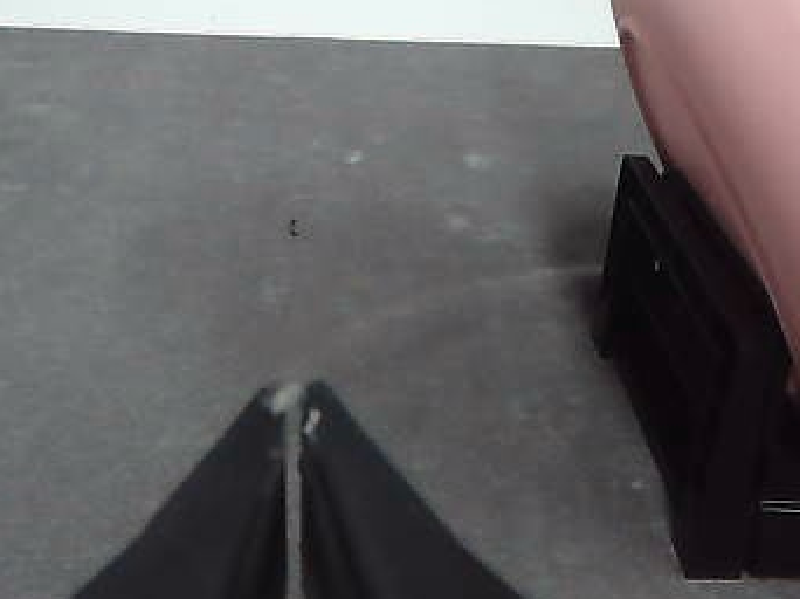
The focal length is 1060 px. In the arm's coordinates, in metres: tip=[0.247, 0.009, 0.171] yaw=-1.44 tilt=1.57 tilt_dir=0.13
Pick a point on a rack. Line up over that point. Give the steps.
Rack: at (745, 410)
Where the gripper would land: below the picture
Gap right in the picture ≈ 0.119 m
Gap up in the picture ≈ 0.136 m
Picture right, in the arm's axes = (cos(yaw), sin(yaw)) = (cos(-1.44), sin(-1.44)) = (0.130, -0.991)
Picture up, in the arm's axes = (-sin(yaw), cos(yaw)) = (0.991, 0.130)
Move = gap right × picture right + gap up × picture up = 0.119 × (0.130, -0.991) + 0.136 × (0.991, 0.130) = (0.150, -0.100) m
Target = tip + move = (0.247, 0.009) + (0.150, -0.100) = (0.397, -0.091) m
Length of the move = √(0.150² + (-0.100)²) = 0.180 m
Already lined up (within 0.02 m)? 0.180 ≥ 0.02, so no
